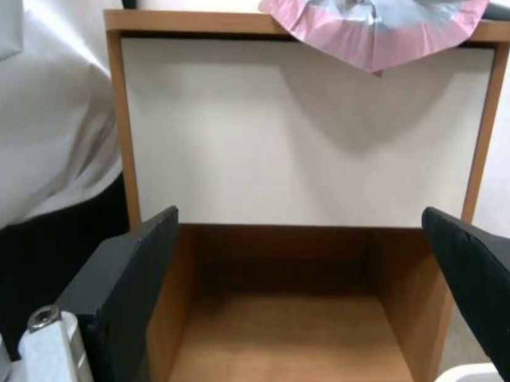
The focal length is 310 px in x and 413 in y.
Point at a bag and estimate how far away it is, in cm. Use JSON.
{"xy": [377, 25], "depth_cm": 23.0}
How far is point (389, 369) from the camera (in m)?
0.48
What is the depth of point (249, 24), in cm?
26.9
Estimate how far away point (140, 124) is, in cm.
31.5
